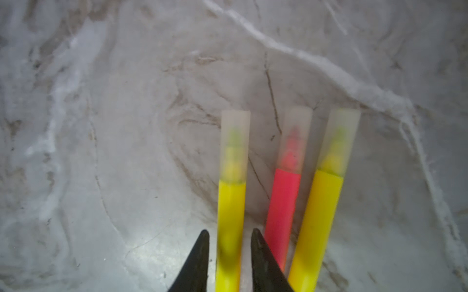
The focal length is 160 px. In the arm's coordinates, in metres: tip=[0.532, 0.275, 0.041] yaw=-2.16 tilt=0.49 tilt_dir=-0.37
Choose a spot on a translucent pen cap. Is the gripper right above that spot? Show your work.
Translucent pen cap: at (296, 125)
Spot straight below the gripper: (228, 238)
Error right in the picture ≈ 0.042 m
Error up in the picture ≈ 0.062 m
Picture right, in the arm's axes = (cos(yaw), sin(yaw)) = (cos(-2.16), sin(-2.16)) = (-0.556, -0.831)
Picture up, in the arm's axes = (-sin(yaw), cos(yaw)) = (0.831, -0.556)
Move = error right × picture right + error up × picture up = 0.042 × (-0.556, -0.831) + 0.062 × (0.831, -0.556) = (0.028, -0.069) m
New position = tip + move = (0.532, 0.275) + (0.028, -0.069) = (0.560, 0.206) m
Distance to move = √(0.028² + (-0.069)²) = 0.074 m
Lined up (within 0.02 m)? 0.074 ≥ 0.02, so no
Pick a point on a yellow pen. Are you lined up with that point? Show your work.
Yellow pen: at (343, 119)
Spot straight below the gripper: (228, 238)
Error right in the picture ≈ 0.071 m
Error up in the picture ≈ 0.065 m
Picture right, in the arm's axes = (cos(yaw), sin(yaw)) = (cos(-2.16), sin(-2.16)) = (-0.556, -0.831)
Picture up, in the arm's axes = (-sin(yaw), cos(yaw)) = (0.831, -0.556)
Move = error right × picture right + error up × picture up = 0.071 × (-0.556, -0.831) + 0.065 × (0.831, -0.556) = (0.015, -0.095) m
New position = tip + move = (0.532, 0.275) + (0.015, -0.095) = (0.547, 0.180) m
Distance to move = √(0.015² + (-0.095)²) = 0.096 m
Lined up (within 0.02 m)? 0.096 ≥ 0.02, so no
